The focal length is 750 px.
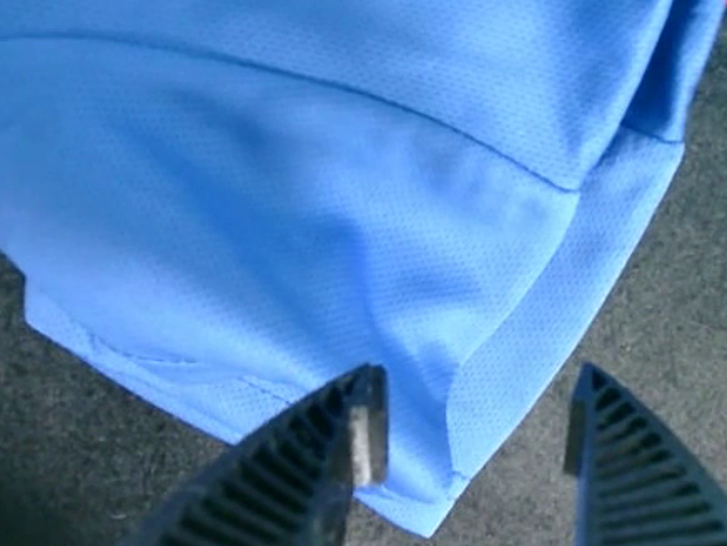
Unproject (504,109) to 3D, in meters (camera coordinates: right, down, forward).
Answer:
(0.030, -0.034, 0.157)

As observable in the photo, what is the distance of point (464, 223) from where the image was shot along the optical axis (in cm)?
16.4

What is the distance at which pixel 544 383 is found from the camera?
176 mm

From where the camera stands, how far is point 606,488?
96 millimetres

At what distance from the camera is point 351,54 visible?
0.523 ft

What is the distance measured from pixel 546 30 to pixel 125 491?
5.65 inches

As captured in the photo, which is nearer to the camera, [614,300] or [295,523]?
[295,523]

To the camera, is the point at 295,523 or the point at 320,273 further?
the point at 320,273

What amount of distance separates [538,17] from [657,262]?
0.066 metres

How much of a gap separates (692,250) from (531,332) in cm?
4.5

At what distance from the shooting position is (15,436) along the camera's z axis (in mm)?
184

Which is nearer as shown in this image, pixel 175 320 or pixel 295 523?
pixel 295 523

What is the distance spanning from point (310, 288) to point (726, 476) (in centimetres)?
12.0

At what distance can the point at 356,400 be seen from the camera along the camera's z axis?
0.394 feet

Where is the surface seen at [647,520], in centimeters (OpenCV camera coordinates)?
(3.4, 3.0, 9.0)

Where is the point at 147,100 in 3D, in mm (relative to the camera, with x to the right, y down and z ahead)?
(-44, -35, 159)

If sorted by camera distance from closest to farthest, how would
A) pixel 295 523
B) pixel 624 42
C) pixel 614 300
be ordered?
pixel 295 523 < pixel 624 42 < pixel 614 300

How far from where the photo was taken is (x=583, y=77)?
5.98 inches

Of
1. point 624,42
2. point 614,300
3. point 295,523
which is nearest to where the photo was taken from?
point 295,523

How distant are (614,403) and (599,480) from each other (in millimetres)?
18

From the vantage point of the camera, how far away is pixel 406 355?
0.171 metres

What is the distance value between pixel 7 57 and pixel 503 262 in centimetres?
11.1

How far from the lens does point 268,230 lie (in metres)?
0.164
